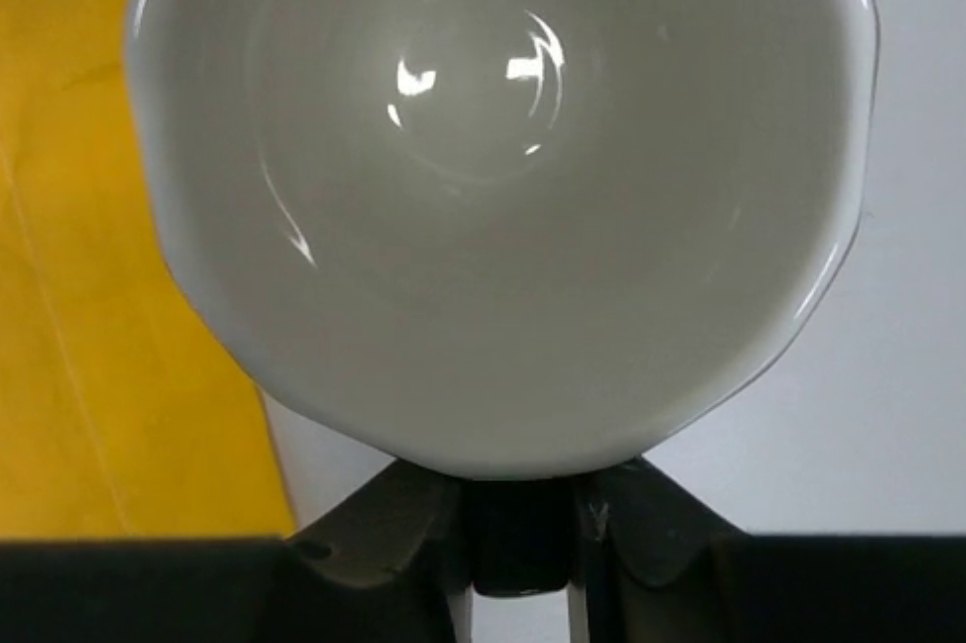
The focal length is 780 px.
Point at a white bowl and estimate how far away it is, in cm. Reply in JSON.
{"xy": [501, 141], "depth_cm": 11.4}
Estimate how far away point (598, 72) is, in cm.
11.2
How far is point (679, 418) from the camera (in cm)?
9.6
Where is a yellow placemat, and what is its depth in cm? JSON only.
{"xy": [24, 200], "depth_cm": 17.9}
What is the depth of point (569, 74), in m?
0.113
